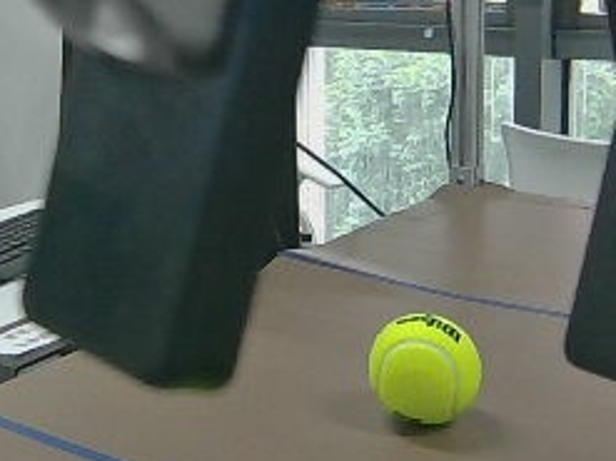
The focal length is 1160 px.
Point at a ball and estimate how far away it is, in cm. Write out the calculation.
Location: (425, 362)
Endpoints: (370, 370), (482, 370)
Apparent size = 482 - 370 = 112 px
Actual size ~ 6.8 cm
Depth = focal length * actual size / apparent size = 1160 * 6.8 / 112 = 70.4 cm
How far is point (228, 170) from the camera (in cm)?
11.4
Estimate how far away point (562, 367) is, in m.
0.81
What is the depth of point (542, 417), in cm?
72.7
